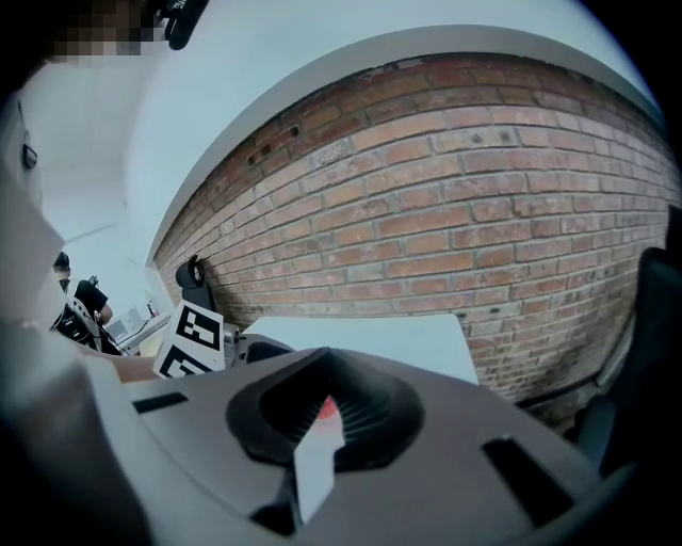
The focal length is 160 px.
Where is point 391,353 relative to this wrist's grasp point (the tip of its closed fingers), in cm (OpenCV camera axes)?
(13.1, 14.5, 24.9)

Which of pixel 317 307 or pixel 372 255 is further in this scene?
pixel 317 307

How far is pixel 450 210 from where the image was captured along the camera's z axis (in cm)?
32.3

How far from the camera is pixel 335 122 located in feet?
1.066

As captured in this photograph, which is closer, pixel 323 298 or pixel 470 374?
pixel 470 374

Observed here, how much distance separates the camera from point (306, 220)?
45.9cm

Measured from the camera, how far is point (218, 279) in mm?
757

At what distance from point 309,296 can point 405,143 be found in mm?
536

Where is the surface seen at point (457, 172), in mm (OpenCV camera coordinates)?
(267, -227, 284)

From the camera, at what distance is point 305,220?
0.461m

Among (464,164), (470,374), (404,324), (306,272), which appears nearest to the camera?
(470,374)

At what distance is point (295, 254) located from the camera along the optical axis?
0.518 meters

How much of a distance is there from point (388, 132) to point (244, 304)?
2.933 ft

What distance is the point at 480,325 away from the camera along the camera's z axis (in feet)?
1.263

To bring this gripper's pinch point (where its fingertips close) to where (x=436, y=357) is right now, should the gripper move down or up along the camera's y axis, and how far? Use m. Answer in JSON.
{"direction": "down", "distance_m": 0.135}

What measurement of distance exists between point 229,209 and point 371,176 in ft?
1.826

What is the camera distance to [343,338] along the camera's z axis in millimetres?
455

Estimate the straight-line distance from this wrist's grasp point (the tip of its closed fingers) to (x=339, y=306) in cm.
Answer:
43.1

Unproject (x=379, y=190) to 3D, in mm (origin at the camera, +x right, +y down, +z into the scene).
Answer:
(96, -199, 363)

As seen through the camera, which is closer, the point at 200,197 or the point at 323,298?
the point at 323,298

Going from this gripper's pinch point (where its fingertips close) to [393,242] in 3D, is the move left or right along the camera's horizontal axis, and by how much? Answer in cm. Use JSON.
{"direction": "right", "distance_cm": 14.4}

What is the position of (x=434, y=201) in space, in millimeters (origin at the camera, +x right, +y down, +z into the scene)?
(219, -165, 328)

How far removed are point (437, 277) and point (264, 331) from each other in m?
0.646

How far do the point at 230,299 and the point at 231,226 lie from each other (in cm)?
42.2

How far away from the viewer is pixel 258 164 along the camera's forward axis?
1.434 ft

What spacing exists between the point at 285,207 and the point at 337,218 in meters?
0.177

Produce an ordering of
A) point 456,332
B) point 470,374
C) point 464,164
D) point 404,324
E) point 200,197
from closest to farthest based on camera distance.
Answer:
point 470,374
point 464,164
point 456,332
point 404,324
point 200,197
